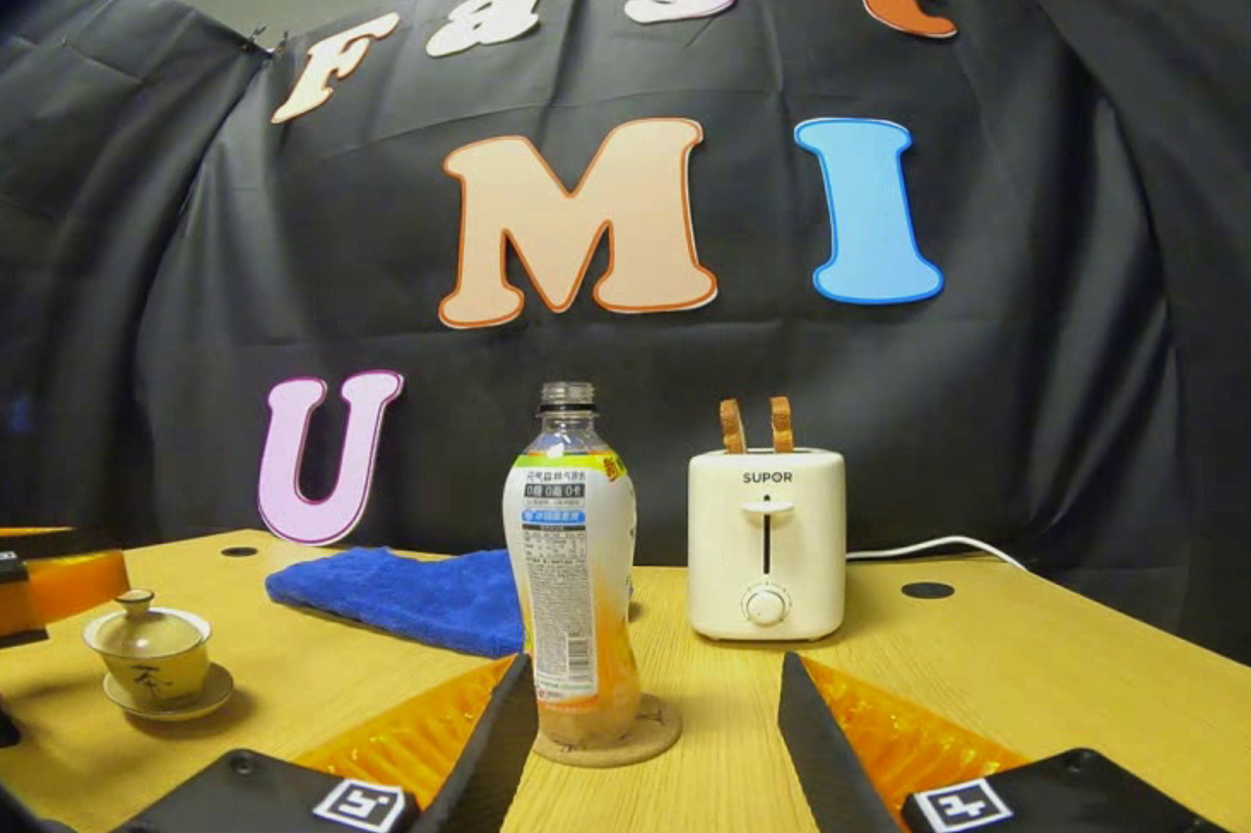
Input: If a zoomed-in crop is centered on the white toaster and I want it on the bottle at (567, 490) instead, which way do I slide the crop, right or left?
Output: Left
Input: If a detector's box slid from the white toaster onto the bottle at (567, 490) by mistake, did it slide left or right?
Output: Left
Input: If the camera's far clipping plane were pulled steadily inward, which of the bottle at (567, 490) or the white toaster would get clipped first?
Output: The white toaster
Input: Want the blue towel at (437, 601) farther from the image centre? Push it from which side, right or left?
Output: Right
